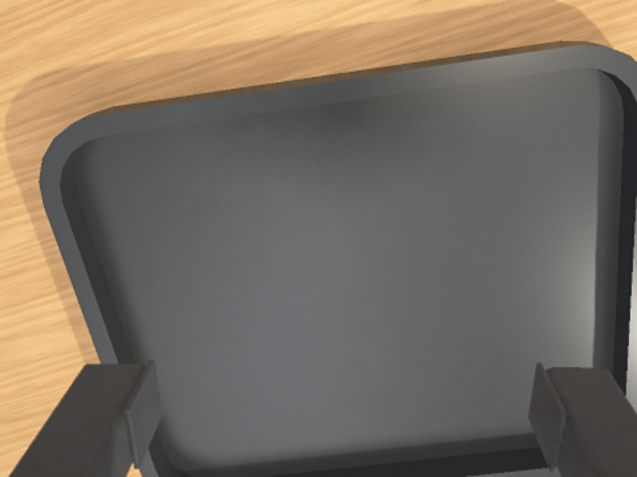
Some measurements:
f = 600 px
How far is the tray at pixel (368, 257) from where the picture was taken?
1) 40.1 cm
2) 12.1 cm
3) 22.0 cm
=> 3)
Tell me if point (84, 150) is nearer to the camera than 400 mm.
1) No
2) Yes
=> 2)
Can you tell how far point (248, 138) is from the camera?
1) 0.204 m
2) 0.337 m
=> 1)
